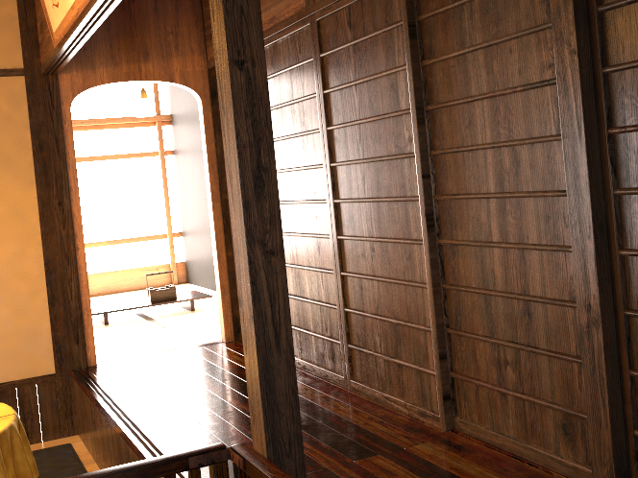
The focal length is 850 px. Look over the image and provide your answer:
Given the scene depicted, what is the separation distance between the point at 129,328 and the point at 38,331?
5.48 ft

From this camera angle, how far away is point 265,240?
2242mm

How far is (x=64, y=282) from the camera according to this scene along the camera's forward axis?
580cm

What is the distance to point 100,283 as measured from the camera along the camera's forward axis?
33.0ft

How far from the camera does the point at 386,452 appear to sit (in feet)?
11.5

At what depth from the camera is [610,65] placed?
261 cm

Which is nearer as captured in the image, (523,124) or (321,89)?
(523,124)

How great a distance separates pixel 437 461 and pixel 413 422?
0.53 meters

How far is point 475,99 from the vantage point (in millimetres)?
3277

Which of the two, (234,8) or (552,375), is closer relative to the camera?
(234,8)

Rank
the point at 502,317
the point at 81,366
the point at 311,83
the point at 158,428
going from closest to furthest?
the point at 502,317 < the point at 158,428 < the point at 311,83 < the point at 81,366

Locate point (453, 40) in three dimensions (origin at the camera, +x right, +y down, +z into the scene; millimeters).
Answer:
(541, -801, 3392)

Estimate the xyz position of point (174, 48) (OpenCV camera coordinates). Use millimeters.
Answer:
(-1036, -1367, 6063)

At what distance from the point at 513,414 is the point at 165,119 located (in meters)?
7.69

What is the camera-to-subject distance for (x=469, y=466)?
327cm

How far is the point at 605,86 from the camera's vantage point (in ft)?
8.67

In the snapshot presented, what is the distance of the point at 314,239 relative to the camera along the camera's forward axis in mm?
4805

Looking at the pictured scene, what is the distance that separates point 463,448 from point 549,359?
0.61m

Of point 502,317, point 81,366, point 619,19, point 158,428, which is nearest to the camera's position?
point 619,19

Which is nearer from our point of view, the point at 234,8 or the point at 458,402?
the point at 234,8

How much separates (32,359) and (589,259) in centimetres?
417

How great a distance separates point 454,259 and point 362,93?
990mm

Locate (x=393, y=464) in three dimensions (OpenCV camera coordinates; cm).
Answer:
(29, 88, 338)
